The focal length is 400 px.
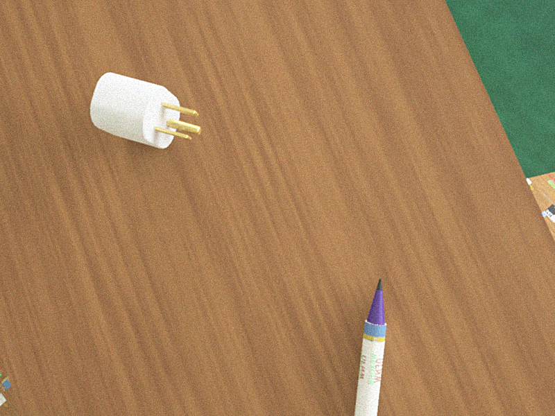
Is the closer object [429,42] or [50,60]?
[429,42]

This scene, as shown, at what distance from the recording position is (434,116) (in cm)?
21.1

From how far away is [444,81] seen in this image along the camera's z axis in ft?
0.693

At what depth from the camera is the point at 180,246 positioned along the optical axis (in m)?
0.223

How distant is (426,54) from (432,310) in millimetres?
136

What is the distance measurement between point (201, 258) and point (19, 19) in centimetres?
18.3

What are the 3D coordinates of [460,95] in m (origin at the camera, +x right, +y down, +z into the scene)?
(0.097, -0.059, 0.210)

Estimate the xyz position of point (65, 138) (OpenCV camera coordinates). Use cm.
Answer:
(-12.4, -4.1, 23.4)

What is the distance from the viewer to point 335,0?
8.66 inches

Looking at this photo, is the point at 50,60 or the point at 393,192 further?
the point at 50,60

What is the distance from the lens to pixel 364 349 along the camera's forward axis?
201 millimetres

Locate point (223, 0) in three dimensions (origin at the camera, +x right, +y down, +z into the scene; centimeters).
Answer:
(-3.1, -11.8, 22.7)

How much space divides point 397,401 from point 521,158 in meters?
1.118

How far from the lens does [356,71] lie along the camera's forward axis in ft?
0.711

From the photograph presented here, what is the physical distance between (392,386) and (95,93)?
8.25 inches

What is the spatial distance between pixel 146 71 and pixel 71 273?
0.124 meters

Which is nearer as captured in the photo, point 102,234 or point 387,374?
point 387,374

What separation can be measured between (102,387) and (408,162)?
210mm

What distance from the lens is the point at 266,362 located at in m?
0.215

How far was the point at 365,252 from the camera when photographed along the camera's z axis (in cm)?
21.2

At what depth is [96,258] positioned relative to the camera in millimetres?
228
